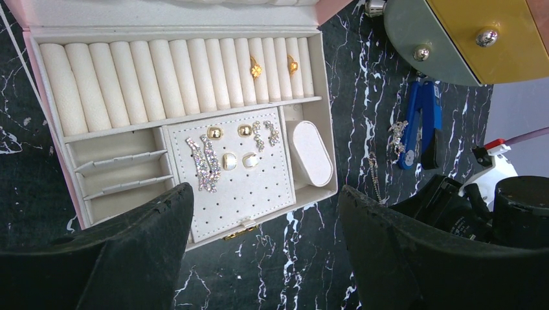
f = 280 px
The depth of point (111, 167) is 206 mm.
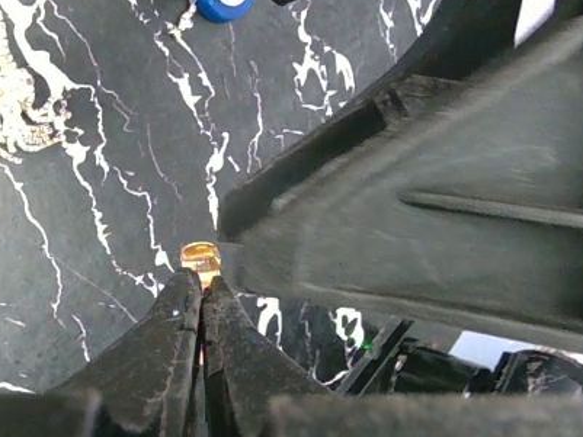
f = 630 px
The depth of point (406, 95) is 173 mm.
